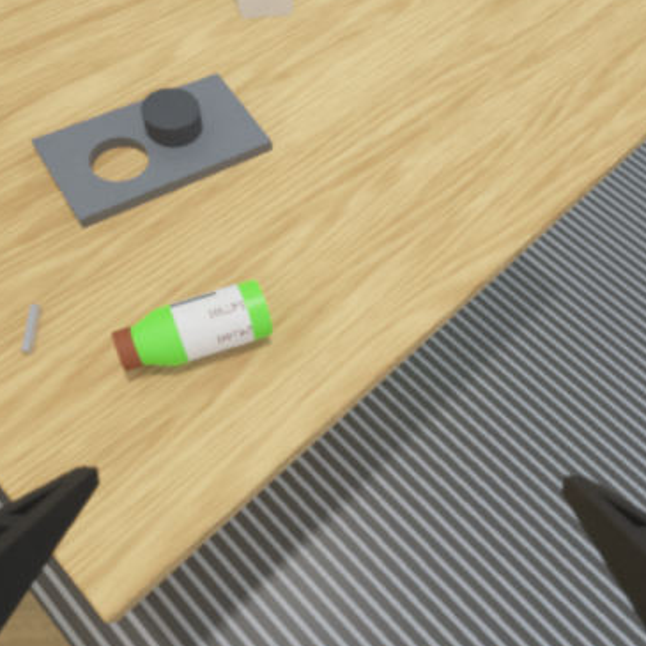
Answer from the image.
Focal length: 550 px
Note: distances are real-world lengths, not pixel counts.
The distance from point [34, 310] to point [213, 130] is 22.6 cm.
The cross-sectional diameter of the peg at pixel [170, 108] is 5.0 cm.
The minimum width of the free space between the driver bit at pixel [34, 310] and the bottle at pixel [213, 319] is 6.4 cm.
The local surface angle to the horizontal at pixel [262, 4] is 90°.
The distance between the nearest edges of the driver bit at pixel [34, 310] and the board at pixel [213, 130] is 7.9 cm.
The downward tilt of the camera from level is 60°.
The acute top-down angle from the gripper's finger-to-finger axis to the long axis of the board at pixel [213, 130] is 35°.
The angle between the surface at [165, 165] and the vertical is 90°.
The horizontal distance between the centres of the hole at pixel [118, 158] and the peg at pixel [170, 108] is 6.0 cm.
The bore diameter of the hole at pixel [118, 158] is 5.0 cm.
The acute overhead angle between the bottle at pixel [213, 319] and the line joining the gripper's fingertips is 24°.
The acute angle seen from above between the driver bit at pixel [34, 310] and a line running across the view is 88°.
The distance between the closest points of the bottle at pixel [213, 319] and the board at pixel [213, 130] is 11.7 cm.
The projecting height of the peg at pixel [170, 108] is 2.0 cm.
